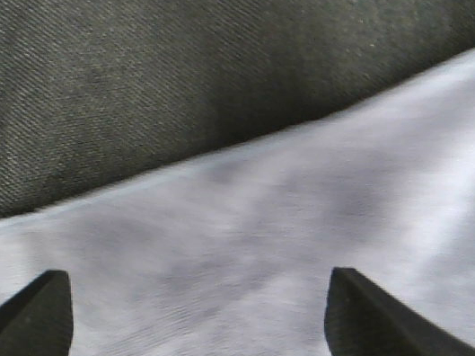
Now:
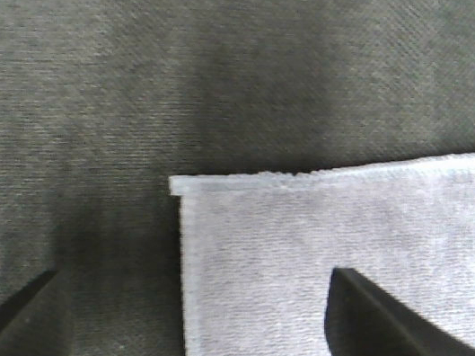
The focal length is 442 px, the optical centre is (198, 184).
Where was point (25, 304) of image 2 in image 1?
on the gripper
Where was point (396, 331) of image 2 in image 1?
on the gripper
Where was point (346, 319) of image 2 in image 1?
on the gripper
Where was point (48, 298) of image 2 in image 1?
on the gripper
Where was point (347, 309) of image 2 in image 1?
on the gripper
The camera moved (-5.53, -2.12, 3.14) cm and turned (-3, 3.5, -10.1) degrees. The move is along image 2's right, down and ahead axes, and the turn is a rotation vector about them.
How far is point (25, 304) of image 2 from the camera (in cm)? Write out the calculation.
In image 1: it moves with the camera, so can't triangulate
Estimated depth: about 9.5 cm
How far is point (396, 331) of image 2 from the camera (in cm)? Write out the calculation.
In image 1: it moves with the camera, so can't triangulate
Estimated depth: about 8.6 cm
